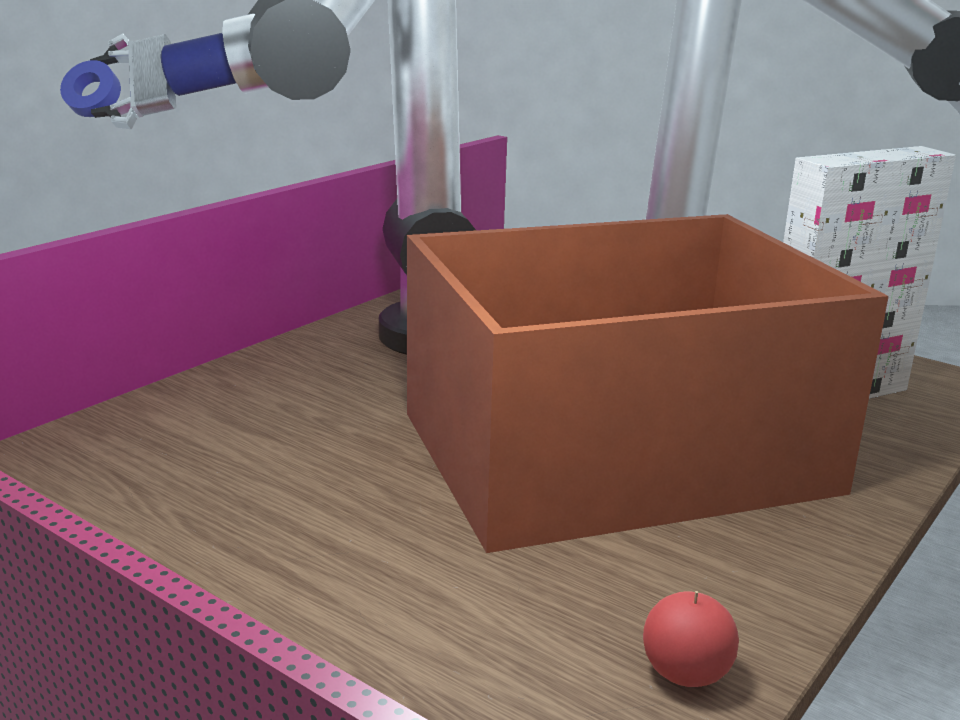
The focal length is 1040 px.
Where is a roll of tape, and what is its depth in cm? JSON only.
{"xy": [84, 78], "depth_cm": 120.6}
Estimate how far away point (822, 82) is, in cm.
356.4
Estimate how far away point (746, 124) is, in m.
3.61
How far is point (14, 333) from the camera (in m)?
1.12
